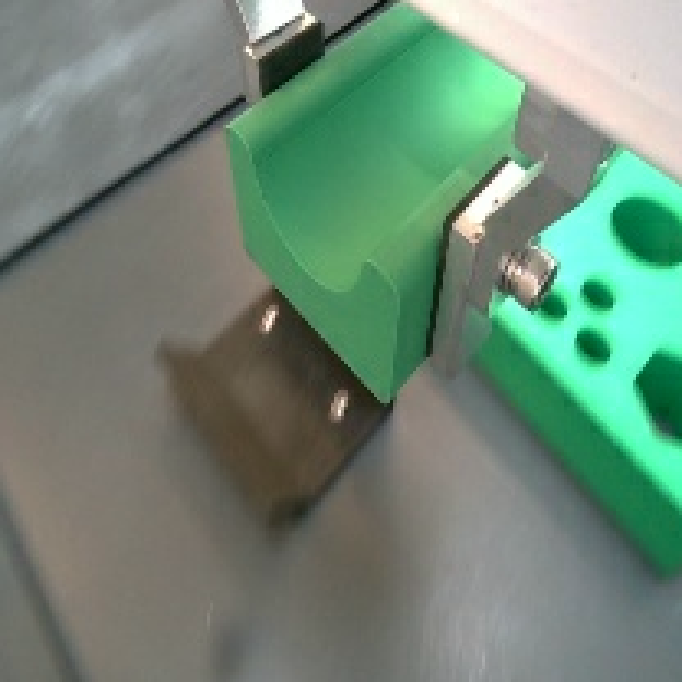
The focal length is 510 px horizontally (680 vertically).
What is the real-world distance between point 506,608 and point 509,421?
9.3 cm

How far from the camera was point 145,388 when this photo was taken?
364 mm

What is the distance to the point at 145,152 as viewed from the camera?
0.46 metres

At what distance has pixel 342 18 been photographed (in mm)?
550

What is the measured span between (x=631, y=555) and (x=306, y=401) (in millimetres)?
211

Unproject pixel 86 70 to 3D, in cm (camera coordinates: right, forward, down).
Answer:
(-21.9, 44.3, -17.5)

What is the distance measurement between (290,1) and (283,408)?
23.0 cm

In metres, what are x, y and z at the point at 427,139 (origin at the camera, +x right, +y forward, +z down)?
(0.026, 0.151, -0.045)

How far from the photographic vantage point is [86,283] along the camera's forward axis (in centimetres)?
41.0

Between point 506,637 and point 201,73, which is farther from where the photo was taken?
point 201,73

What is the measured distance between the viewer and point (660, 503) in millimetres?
272

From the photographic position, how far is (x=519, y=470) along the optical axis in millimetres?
325

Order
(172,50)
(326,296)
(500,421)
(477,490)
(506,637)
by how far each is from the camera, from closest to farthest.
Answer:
(326,296) → (506,637) → (477,490) → (500,421) → (172,50)

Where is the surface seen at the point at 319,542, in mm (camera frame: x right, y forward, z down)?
(-13, 310, 92)

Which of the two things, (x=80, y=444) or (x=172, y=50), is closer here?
(x=80, y=444)

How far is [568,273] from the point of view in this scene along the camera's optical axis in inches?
13.05

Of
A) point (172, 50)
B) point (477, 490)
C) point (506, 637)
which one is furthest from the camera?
point (172, 50)

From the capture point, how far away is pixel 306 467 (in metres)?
0.32

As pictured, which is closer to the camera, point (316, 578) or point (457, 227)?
point (457, 227)

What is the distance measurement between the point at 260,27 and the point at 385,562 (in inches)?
9.31

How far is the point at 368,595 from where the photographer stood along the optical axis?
295 mm

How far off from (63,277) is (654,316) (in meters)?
0.43

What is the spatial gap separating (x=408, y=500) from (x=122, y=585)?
0.18m
